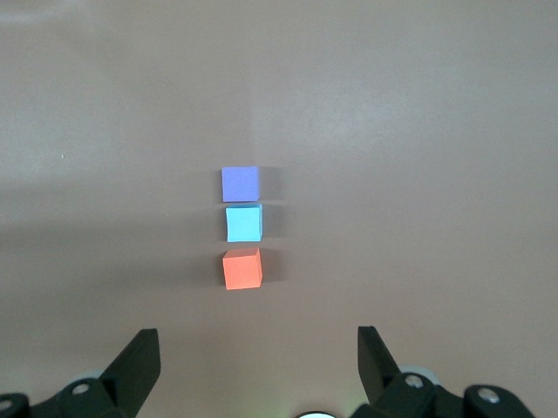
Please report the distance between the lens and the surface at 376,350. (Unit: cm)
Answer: The depth of the surface at 376,350 is 12.4 cm.
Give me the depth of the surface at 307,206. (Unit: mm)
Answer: Looking through the camera, the surface at 307,206 is about 653 mm away.
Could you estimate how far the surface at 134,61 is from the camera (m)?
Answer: Along the camera's viewing axis, the surface at 134,61 is 0.614 m out.
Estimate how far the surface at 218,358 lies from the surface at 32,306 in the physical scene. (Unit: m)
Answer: Taking depth into account, the surface at 32,306 and the surface at 218,358 are 0.400 m apart.
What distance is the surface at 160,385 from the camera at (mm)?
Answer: The range from the camera to the surface at 160,385 is 720 mm.
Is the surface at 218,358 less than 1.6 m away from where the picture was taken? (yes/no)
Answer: yes
